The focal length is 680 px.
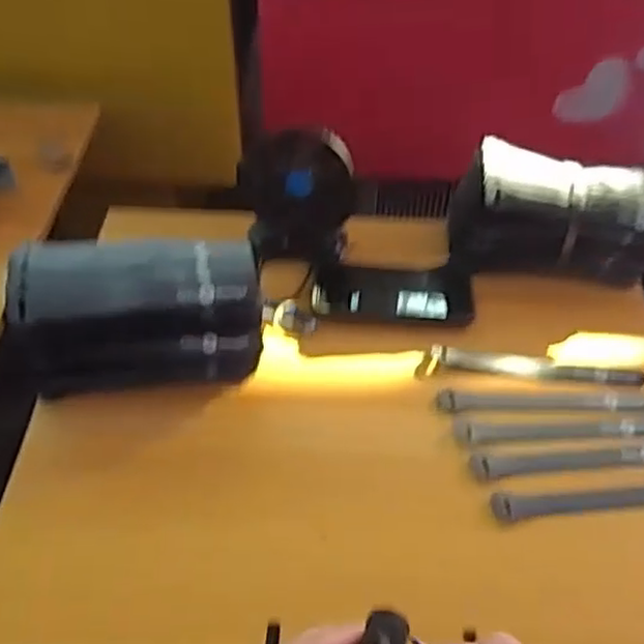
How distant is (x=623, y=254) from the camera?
712 millimetres

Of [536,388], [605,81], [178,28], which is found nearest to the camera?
[536,388]

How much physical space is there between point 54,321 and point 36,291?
0.03 meters

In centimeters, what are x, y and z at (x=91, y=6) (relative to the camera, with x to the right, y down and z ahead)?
(-37.1, -50.8, 110.9)

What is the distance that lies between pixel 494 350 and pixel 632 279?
190 mm

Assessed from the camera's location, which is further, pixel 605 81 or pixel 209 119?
pixel 209 119

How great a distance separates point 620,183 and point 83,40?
0.88 metres

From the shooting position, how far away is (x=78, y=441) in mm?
573

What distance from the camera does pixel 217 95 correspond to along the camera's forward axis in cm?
125.9

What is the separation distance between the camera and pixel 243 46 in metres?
1.08

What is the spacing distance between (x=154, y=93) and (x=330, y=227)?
642 mm

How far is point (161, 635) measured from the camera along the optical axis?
524mm

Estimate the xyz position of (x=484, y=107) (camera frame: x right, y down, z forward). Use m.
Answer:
(0.309, -0.409, 1.311)

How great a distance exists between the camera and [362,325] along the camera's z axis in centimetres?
68.5

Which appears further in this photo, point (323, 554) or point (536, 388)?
point (536, 388)

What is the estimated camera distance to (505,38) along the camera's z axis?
4.084ft

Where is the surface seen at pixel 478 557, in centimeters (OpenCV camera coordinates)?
(12.6, 19.0, 55.0)

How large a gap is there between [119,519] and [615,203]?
55.3 centimetres

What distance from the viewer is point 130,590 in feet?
1.75

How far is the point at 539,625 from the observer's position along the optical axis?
1.721 feet

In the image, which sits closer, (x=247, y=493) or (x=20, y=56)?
(x=247, y=493)

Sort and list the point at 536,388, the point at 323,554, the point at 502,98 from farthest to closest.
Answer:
1. the point at 502,98
2. the point at 536,388
3. the point at 323,554
